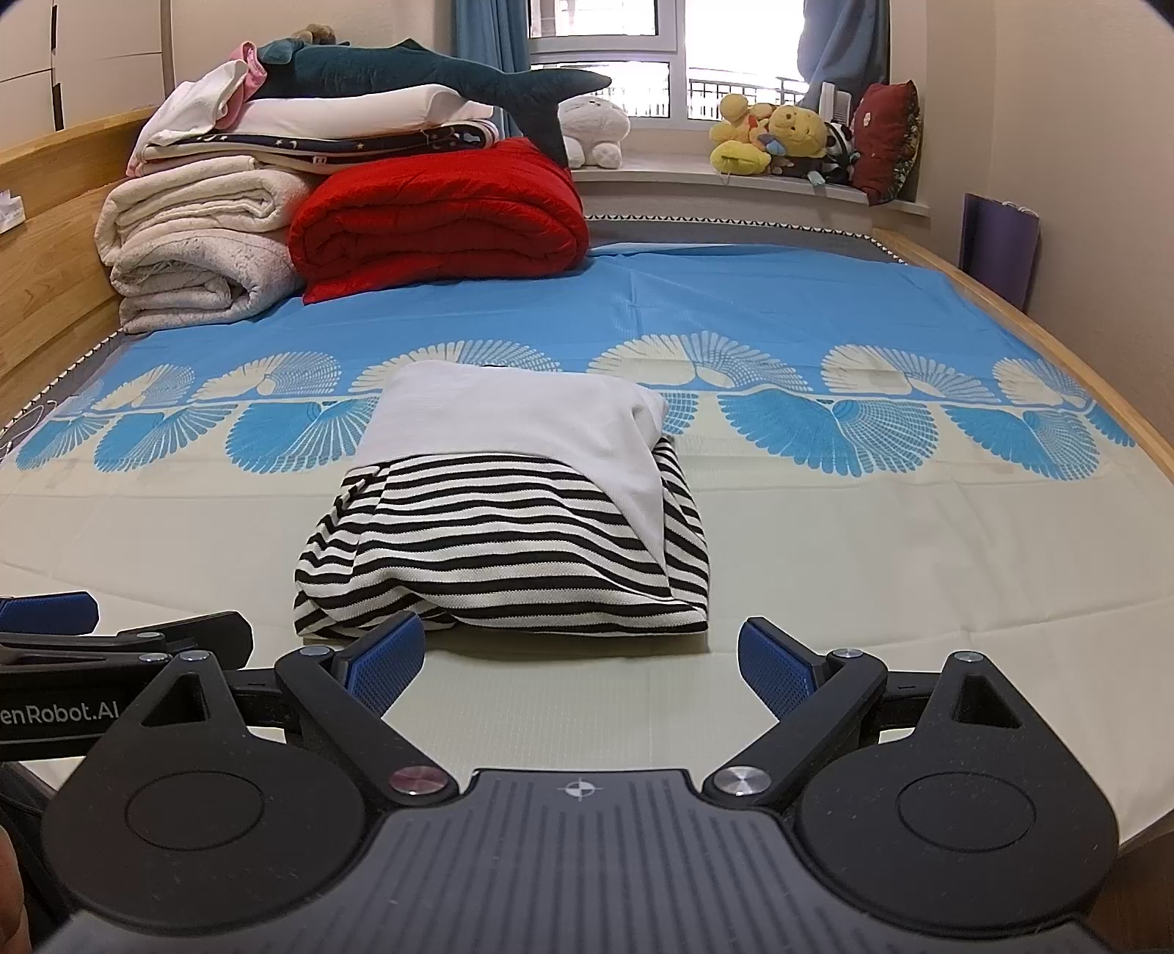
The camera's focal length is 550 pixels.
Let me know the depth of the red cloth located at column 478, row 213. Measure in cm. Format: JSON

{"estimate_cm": 85.5}

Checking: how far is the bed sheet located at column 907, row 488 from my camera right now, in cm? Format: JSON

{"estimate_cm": 45.4}

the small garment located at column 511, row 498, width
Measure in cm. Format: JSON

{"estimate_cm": 26.3}

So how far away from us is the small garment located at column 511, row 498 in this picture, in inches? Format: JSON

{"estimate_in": 13.9}

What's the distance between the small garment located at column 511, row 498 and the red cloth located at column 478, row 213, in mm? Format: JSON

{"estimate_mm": 716}

